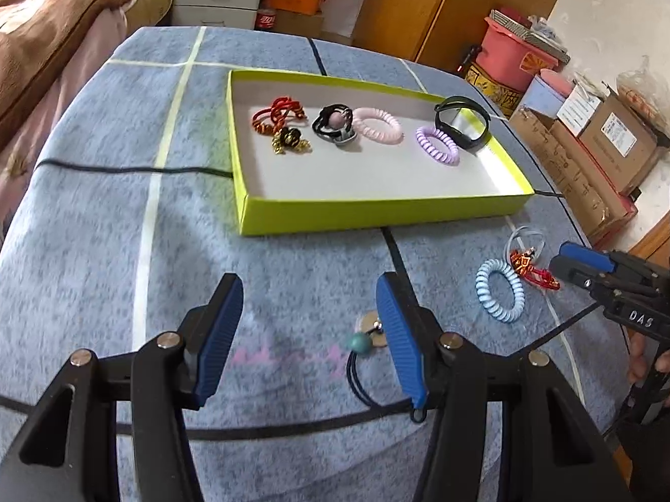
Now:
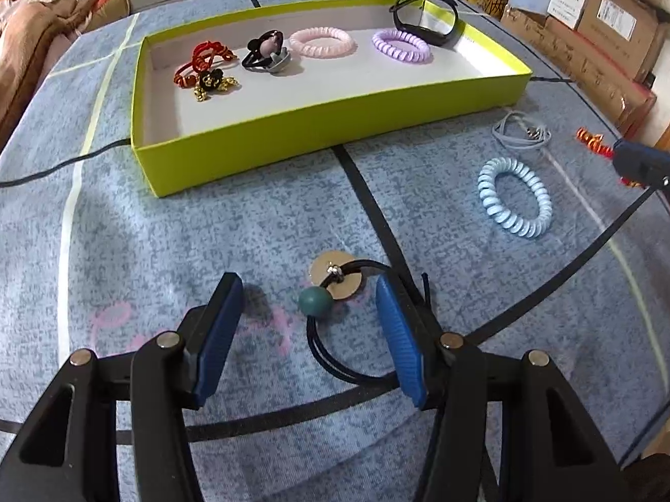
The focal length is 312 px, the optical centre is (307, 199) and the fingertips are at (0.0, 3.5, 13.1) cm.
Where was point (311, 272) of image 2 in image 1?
[362, 323]
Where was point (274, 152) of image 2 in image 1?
[344, 225]
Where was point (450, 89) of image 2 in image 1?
[472, 201]
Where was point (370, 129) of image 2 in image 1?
[410, 220]
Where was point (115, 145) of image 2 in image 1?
[197, 170]
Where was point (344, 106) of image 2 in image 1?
[398, 203]
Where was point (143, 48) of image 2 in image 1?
[228, 82]
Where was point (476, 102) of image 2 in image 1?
[486, 210]
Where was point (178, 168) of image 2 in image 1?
[273, 220]
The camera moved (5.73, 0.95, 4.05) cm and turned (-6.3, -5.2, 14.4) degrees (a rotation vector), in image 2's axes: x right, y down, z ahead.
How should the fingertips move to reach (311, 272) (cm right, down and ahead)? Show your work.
Match in image 1: (362, 323)
Lens distortion: small
With the camera's turn undone = (362, 323) rotated by (6.3, 5.2, -14.4) degrees = (414, 267)
Disparity in x = 414 - 311 = 103 px
Pixels from centre = 414 - 307 = 107 px
Depth = (focal length · move right - pixels from centre · move ahead) / disparity = (312 · 5.73 - 107 · 4.05) / 103 = (1787.76 - 433.35) / 103 = 1354.41 / 103 = 13.1 cm
Right of the camera = (x - centre x) · depth / focal length = (311 - 307) · 13.1 / 312 = 0.2 cm
Down from the camera = (y - centre y) · depth / focal length = (272 - 199) · 13.1 / 312 = 3.1 cm
Offset = (right, down, depth) - fingertips = (0.2, 3.1, 13.1) - (0.0, 3.5, 13.1) = (0.2, -0.4, 0.0) cm
Is that point where the fingertips would close? yes
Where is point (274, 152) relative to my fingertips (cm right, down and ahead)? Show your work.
Match in image 1: (344, 225)
Lens distortion: small
With the camera's turn undone = (344, 225) rotated by (6.3, 5.2, -14.4) degrees = (374, 177)
Disparity in x = 374 - 274 = 100 px
Pixels from centre = 374 - 307 = 67 px
Depth = (focal length · move right - pixels from centre · move ahead) / disparity = (312 · 5.73 - 67 · 4.05) / 100 = (1787.76 - 271.35) / 100 = 1516.41 / 100 = 15.2 cm
Right of the camera = (x - centre x) · depth / focal length = (274 - 307) · 15.2 / 312 = -1.6 cm
Down from the camera = (y - centre y) · depth / focal length = (152 - 199) · 15.2 / 312 = -2.3 cm
Offset = (right, down, depth) - fingertips = (-1.6, -2.3, 15.2) - (0.0, 3.5, 13.1) = (-1.6, -5.8, 2.1) cm
Is that point where the fingertips would close? no
